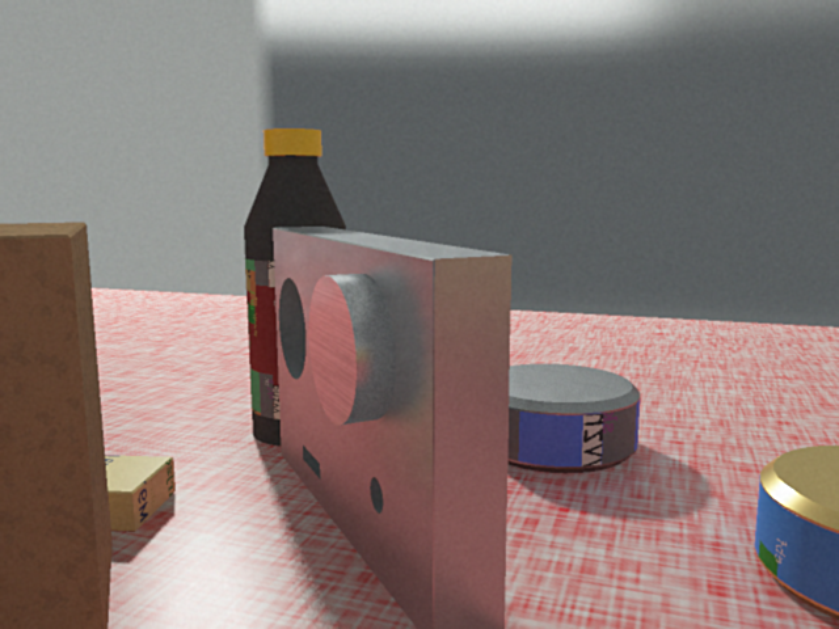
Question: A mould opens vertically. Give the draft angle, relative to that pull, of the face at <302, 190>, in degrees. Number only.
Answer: 24

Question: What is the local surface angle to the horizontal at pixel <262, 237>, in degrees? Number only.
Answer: 90

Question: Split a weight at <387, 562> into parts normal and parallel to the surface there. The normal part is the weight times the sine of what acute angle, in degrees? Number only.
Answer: 0

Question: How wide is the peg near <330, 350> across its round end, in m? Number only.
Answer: 0.05

